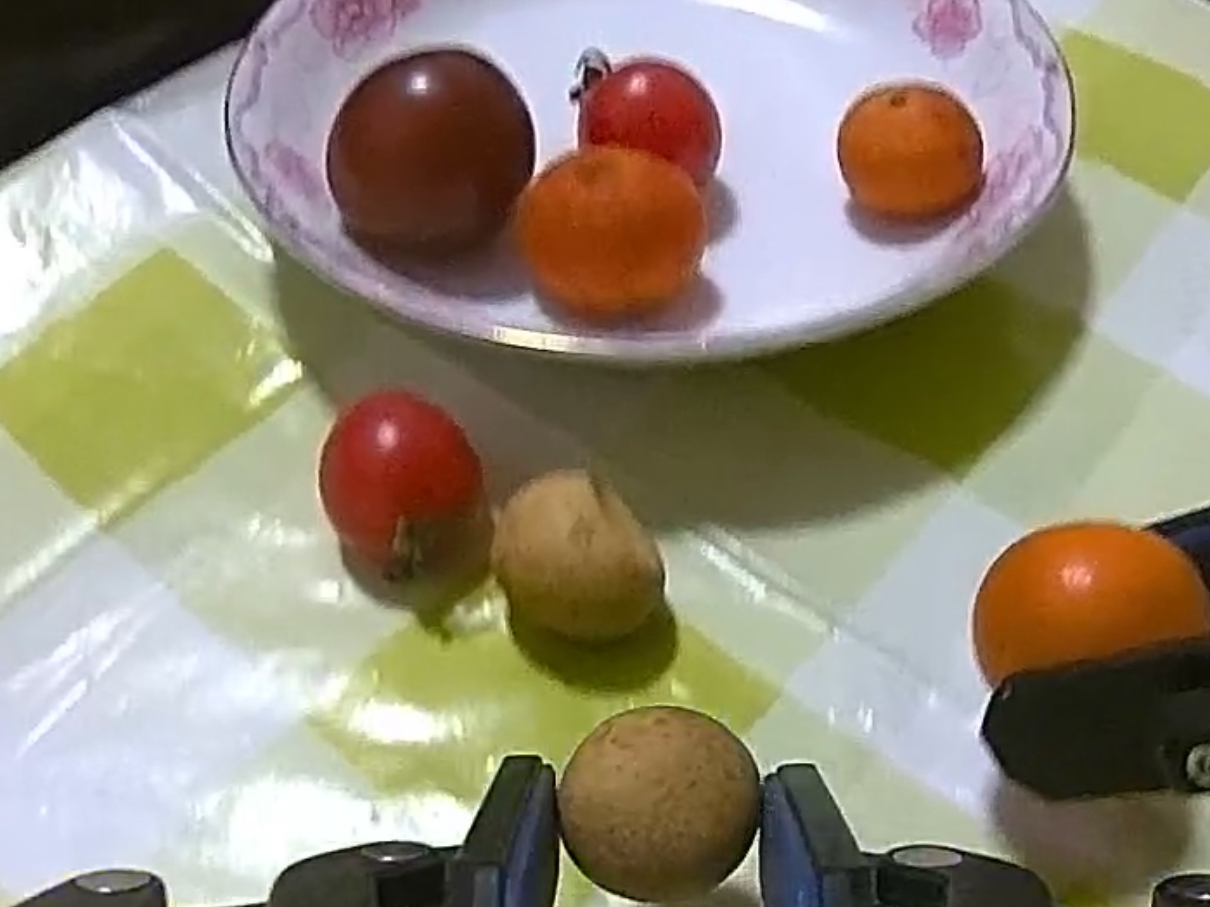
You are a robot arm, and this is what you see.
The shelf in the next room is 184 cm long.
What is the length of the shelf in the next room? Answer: The shelf in the next room is 184 cm long.
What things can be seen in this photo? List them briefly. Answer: Small round fruits, a dish, a tablecloth and gripper jaws.
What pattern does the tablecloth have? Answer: It has a checked pattern of green and whitish squares.
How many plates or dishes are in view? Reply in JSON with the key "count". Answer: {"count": 1}
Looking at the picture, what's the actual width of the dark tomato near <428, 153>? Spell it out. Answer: Four centimetres
